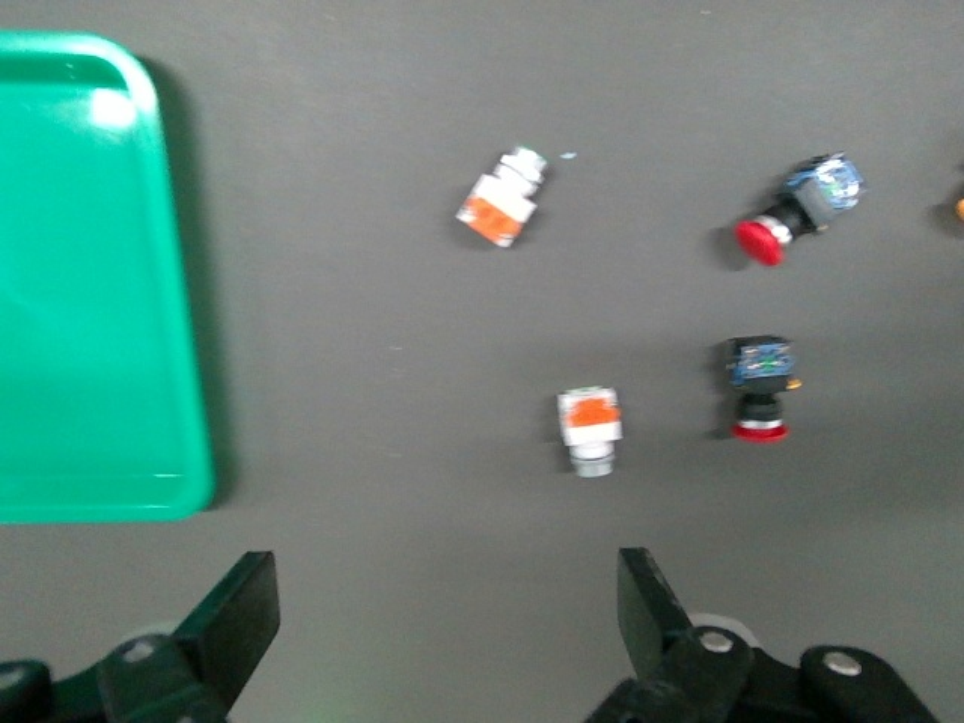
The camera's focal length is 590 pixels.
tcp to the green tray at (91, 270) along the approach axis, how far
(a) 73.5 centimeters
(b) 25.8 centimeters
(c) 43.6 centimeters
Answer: b
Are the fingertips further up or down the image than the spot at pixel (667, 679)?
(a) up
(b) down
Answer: a
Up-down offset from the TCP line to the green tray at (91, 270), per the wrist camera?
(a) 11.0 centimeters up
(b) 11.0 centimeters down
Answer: a
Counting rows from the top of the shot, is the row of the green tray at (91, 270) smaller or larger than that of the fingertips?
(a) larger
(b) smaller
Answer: b
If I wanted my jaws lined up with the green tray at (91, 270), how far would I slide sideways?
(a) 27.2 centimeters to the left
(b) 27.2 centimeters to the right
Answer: a
